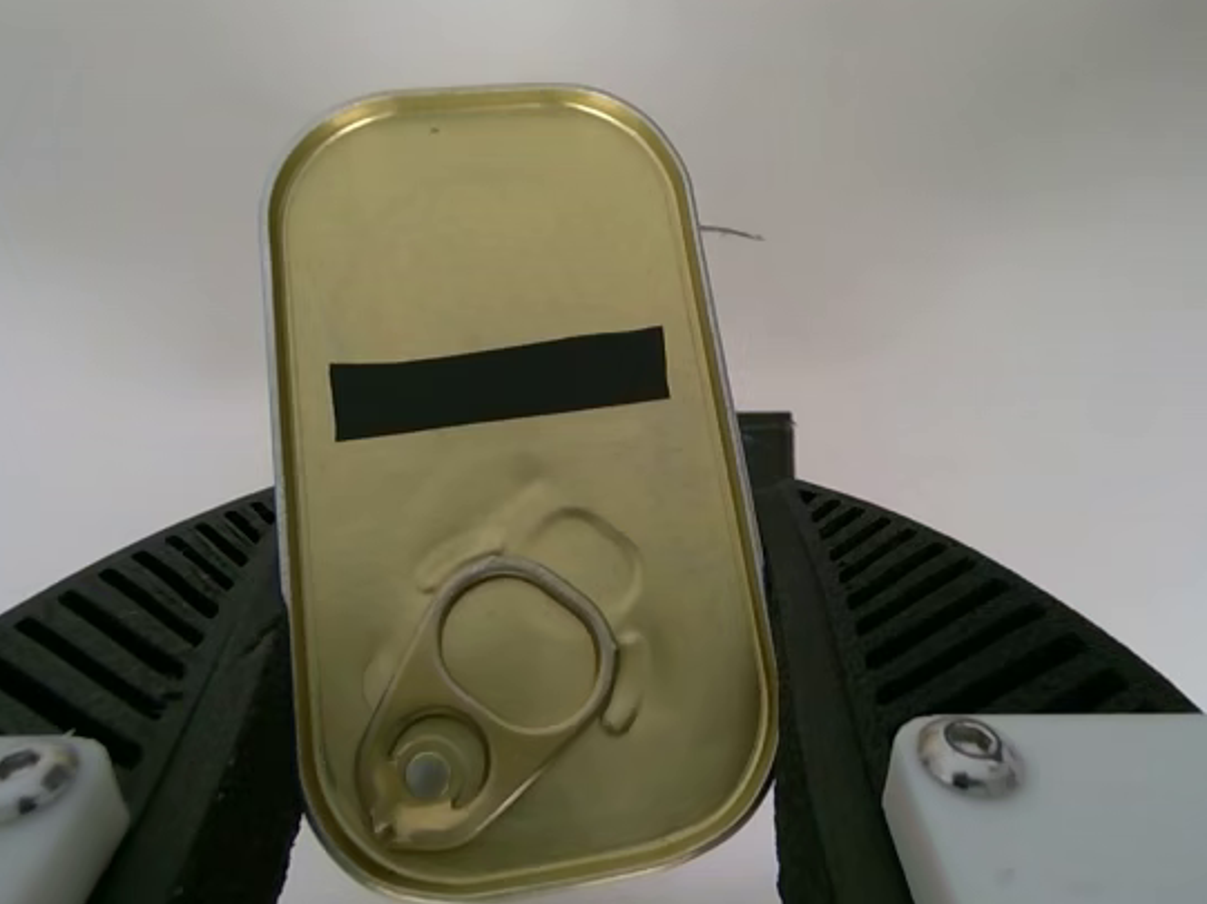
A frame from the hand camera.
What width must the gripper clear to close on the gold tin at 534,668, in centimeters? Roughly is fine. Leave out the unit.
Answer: 6
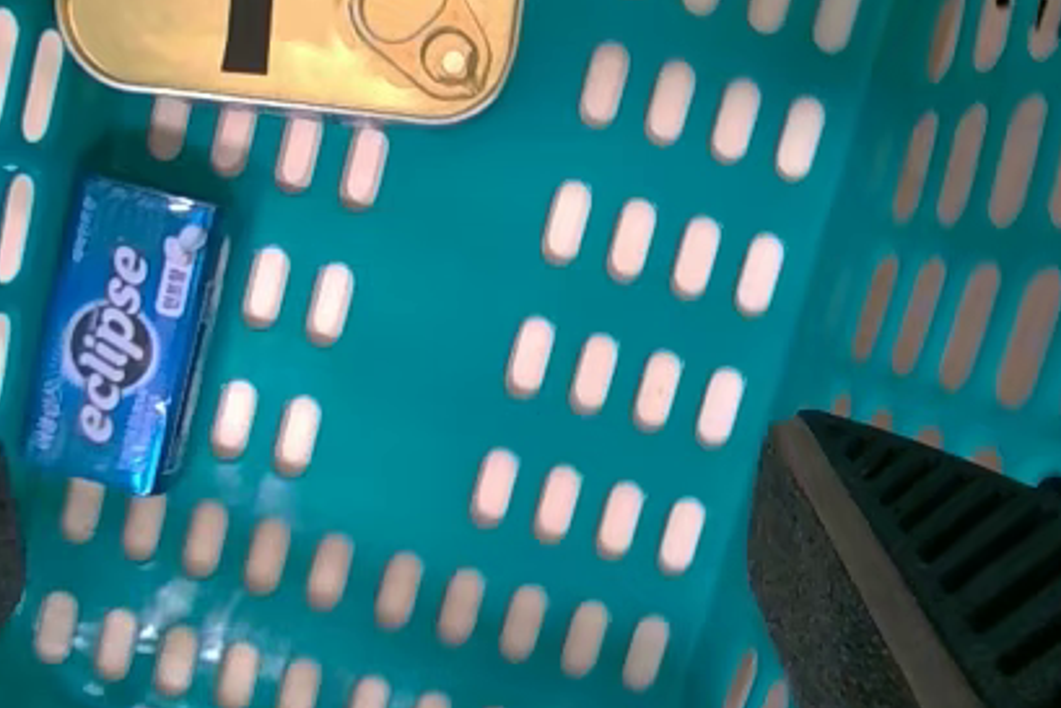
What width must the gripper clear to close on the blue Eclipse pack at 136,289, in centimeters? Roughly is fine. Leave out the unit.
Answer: 4
